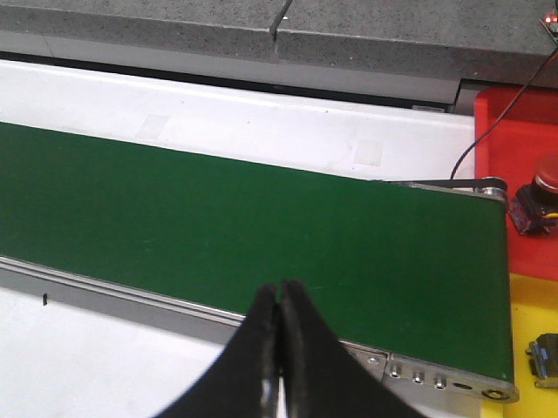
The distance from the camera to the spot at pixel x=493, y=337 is 11.3 inches.
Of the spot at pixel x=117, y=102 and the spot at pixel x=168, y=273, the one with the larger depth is the spot at pixel x=117, y=102.
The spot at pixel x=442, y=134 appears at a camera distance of 20.0 inches.
